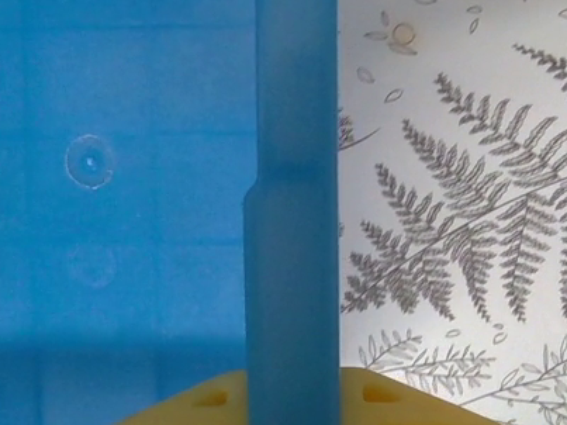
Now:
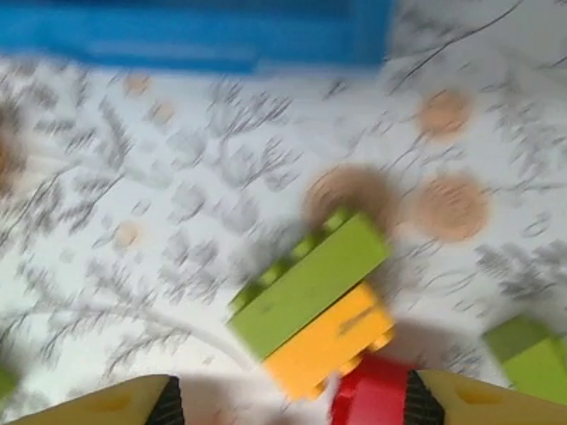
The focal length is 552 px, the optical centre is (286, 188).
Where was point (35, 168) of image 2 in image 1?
out of view
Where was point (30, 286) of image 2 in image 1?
out of view
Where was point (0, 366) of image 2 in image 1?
out of view
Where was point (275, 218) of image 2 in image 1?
out of view
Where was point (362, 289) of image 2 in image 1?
out of view
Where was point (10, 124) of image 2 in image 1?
out of view
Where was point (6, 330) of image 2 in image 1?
out of view
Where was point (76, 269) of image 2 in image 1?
out of view
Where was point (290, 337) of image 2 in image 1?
out of view
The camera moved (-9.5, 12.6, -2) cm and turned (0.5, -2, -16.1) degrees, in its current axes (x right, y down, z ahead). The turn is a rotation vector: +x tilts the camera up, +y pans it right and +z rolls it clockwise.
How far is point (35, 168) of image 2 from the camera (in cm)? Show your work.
Same point in image 1: out of view, so can't triangulate
Depth ≈ 23.9 cm
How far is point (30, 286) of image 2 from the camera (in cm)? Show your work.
Same point in image 1: out of view, so can't triangulate
Depth ≈ 24.1 cm
